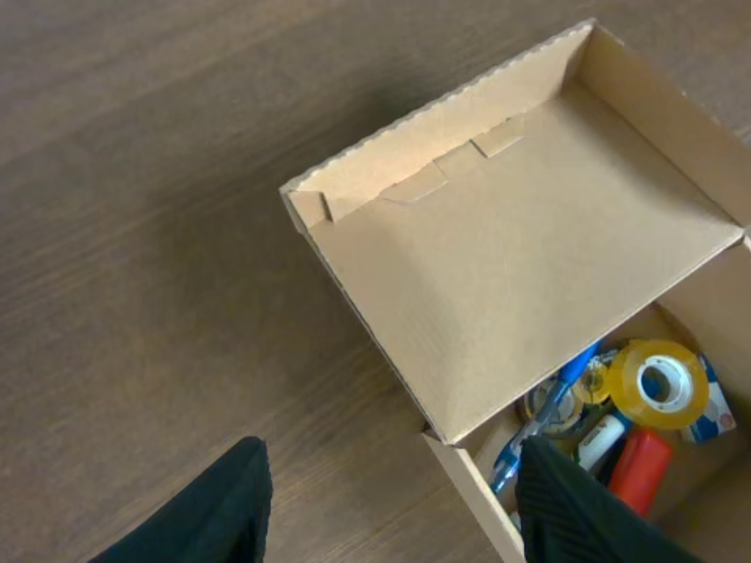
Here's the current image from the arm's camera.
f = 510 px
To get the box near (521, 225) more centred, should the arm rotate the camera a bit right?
yes

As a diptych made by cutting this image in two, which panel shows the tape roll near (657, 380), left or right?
right

